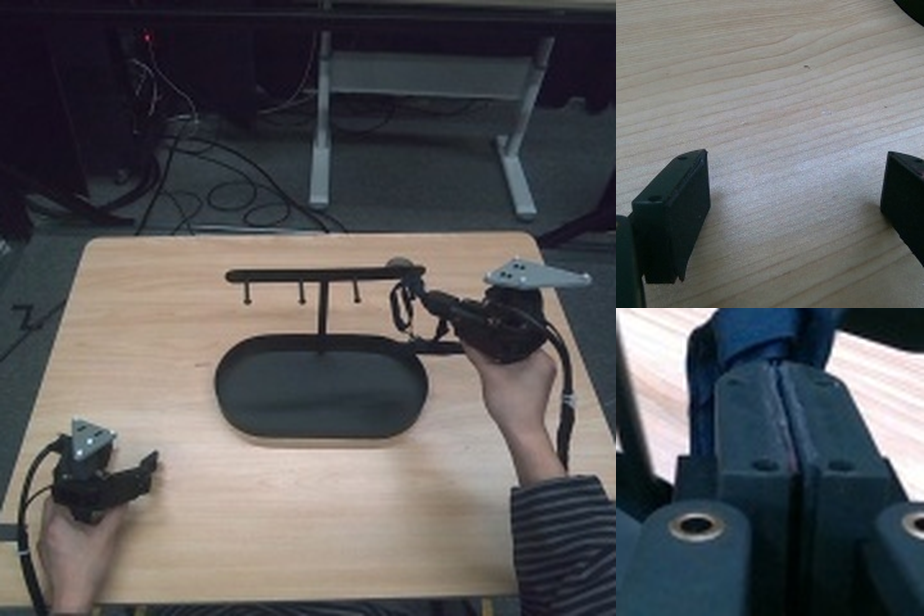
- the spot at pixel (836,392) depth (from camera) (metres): 0.100
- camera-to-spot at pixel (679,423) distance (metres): 0.382
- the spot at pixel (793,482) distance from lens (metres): 0.083
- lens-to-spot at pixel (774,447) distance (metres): 0.086
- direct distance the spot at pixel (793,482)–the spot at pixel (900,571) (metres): 0.020
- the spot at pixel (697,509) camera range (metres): 0.075
